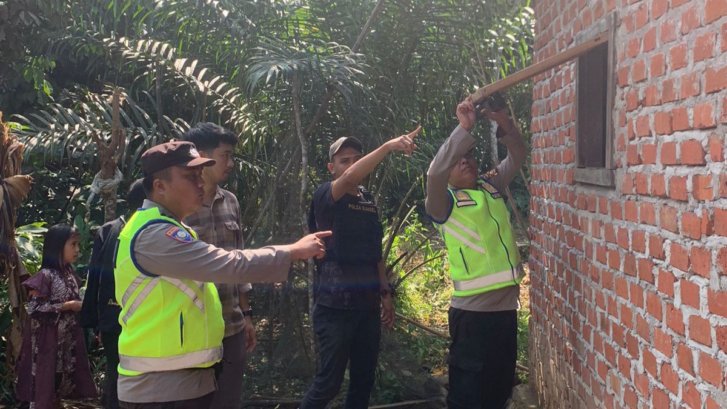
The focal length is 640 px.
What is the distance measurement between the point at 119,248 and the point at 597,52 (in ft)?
7.05

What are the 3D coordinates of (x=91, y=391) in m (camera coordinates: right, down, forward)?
(-1.88, 1.30, 4.45)

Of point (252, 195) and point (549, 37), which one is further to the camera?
point (252, 195)

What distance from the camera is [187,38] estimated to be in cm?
518

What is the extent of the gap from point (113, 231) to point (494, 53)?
10.1ft

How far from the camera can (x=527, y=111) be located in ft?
27.5

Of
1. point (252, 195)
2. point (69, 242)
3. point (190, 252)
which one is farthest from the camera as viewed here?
point (252, 195)

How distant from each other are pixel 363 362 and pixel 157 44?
324 centimetres

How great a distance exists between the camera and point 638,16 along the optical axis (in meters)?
2.18

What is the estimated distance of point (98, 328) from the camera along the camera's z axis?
3.85 meters

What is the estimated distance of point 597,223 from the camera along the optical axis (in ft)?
8.68

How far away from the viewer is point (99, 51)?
575 centimetres

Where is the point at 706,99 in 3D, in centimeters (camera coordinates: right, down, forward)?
(91, -28, 171)

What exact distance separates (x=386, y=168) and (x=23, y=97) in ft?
14.9

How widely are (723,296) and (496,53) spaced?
3.63 meters

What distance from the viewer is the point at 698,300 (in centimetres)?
176

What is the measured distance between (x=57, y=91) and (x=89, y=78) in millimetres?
421

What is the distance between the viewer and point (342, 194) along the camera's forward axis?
359 cm

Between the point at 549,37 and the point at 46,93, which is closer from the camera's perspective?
the point at 549,37

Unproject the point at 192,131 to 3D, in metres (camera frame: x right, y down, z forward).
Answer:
(-0.90, -0.38, 3.38)

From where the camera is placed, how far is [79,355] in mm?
4430

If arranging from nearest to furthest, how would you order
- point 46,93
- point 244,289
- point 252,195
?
point 244,289 < point 252,195 < point 46,93

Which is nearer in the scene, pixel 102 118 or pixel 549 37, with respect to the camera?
pixel 549 37
